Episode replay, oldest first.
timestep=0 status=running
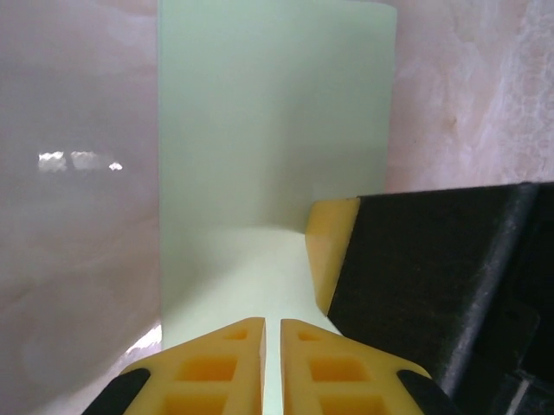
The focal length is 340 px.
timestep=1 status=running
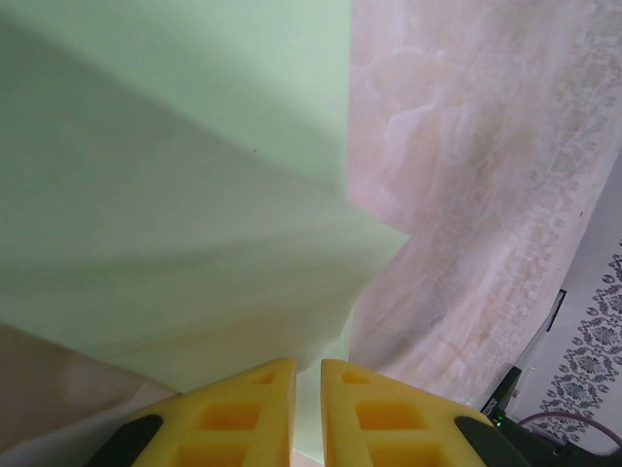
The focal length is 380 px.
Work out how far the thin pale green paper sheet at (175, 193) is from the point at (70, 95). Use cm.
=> 1.8 centimetres
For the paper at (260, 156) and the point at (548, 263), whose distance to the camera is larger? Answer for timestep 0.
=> the paper at (260, 156)
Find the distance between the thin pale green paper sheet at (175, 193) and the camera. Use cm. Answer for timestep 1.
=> 5.6 centimetres
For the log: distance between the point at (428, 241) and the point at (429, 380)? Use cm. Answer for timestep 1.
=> 10.4 centimetres
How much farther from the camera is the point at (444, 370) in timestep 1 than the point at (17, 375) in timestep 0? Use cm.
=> 13.4 centimetres
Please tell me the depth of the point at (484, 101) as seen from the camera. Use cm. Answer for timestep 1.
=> 12.1 centimetres
